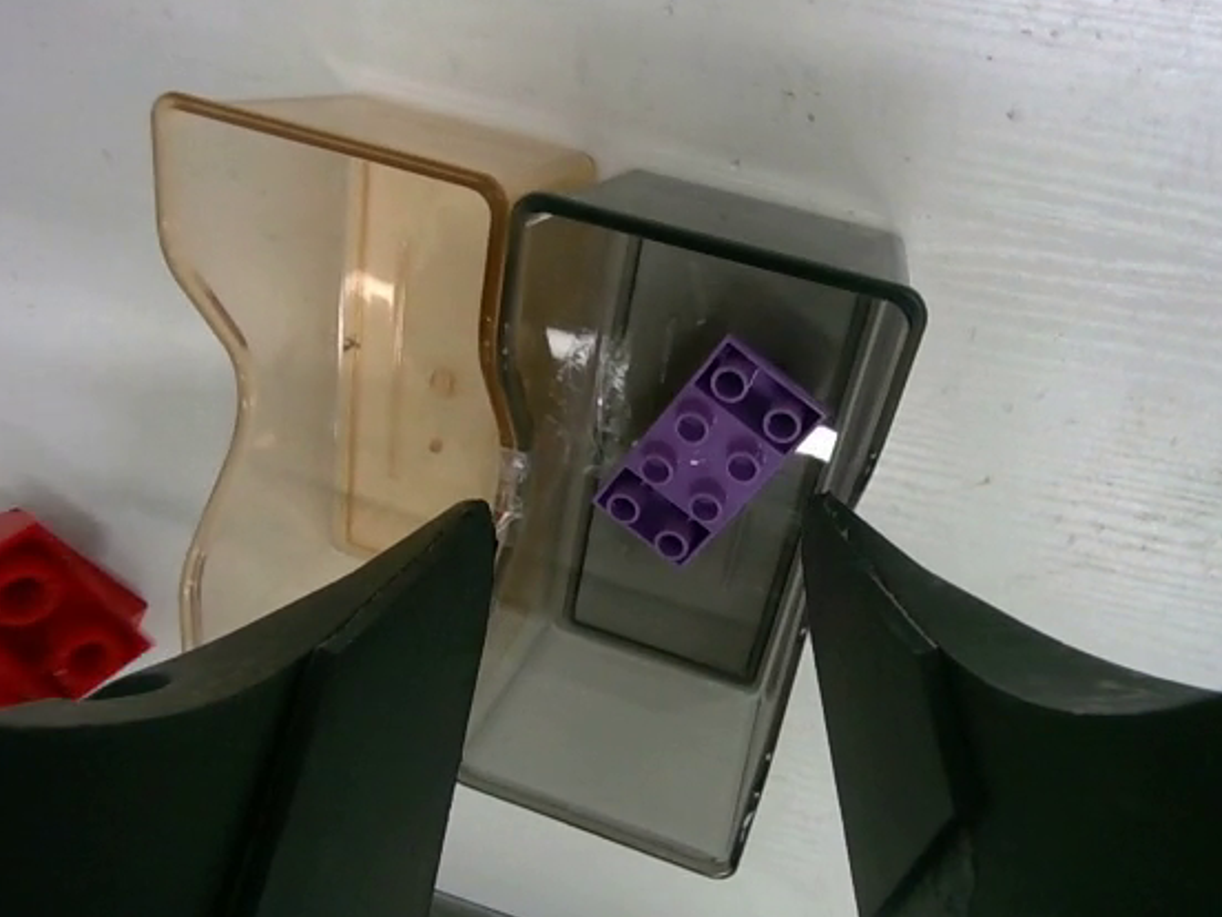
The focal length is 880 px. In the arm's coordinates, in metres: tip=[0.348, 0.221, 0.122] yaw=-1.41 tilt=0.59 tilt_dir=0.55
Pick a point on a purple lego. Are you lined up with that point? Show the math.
Purple lego: pixel (716, 452)
Where the gripper would land: (726, 392)
Error right in the picture ≈ -0.003 m
Error up in the picture ≈ -0.017 m
Picture right, in the arm's axes = (cos(yaw), sin(yaw)) = (cos(-1.41), sin(-1.41)) = (0.160, -0.987)
Picture up, in the arm's axes = (-sin(yaw), cos(yaw)) = (0.987, 0.160)
Move = error right × picture right + error up × picture up = -0.003 × (0.160, -0.987) + (-0.017) × (0.987, 0.160) = (-0.017, 0.000) m
Goal = tip + move = (0.348, 0.221) + (-0.017, 0.000) = (0.331, 0.221) m
Distance to move = √((-0.017)² + 0.000²) = 0.017 m
Lined up (within 0.02 m)? 0.017 < 0.02, so yes
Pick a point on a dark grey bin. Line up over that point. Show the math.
Dark grey bin: pixel (629, 751)
Where the gripper would land: (726, 392)
Error right in the picture ≈ -0.026 m
Error up in the picture ≈ -0.107 m
Picture right, in the arm's axes = (cos(yaw), sin(yaw)) = (cos(-1.41), sin(-1.41)) = (0.160, -0.987)
Picture up, in the arm's axes = (-sin(yaw), cos(yaw)) = (0.987, 0.160)
Move = error right × picture right + error up × picture up = -0.026 × (0.160, -0.987) + (-0.107) × (0.987, 0.160) = (-0.110, 0.009) m
Goal = tip + move = (0.348, 0.221) + (-0.110, 0.009) = (0.238, 0.230) m
Distance to move = √((-0.110)² + 0.009²) = 0.110 m
Lined up before the move (within 0.02 m)? 0.110 ≥ 0.02, so no
